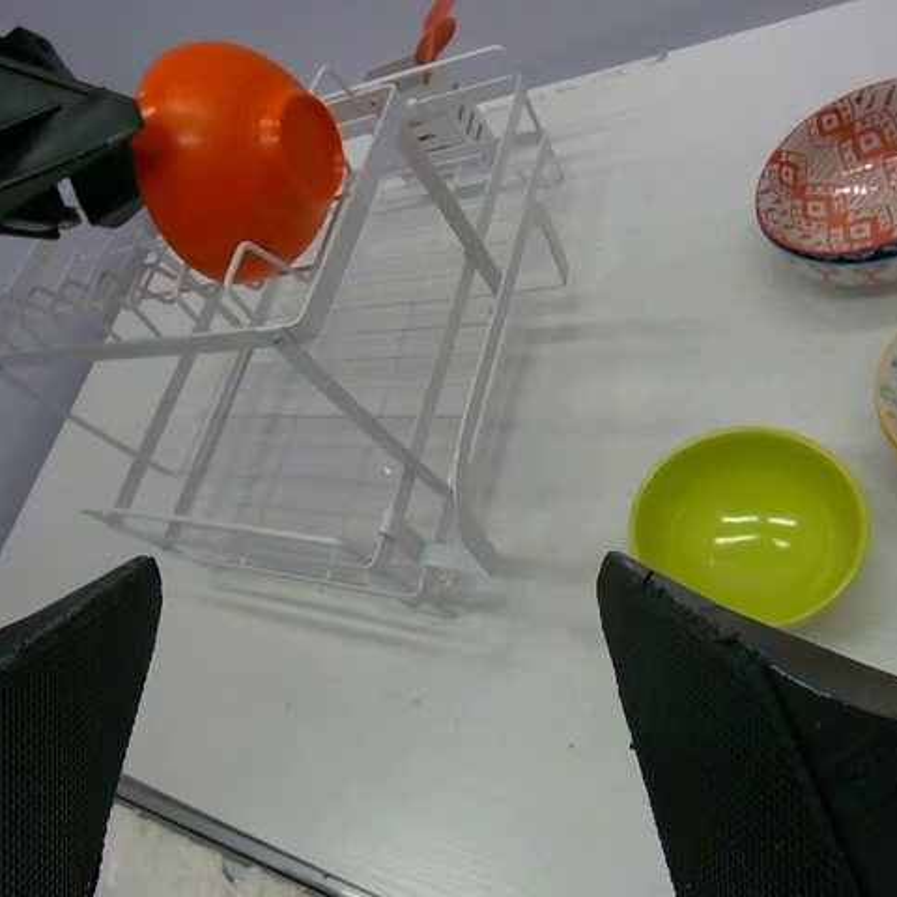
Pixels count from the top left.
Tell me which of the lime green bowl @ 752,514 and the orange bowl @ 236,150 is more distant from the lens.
the lime green bowl
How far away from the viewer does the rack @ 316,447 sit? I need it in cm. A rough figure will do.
approx. 64cm
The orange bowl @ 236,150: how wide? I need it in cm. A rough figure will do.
approx. 9cm
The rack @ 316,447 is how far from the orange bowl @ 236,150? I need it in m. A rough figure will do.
approx. 0.35m
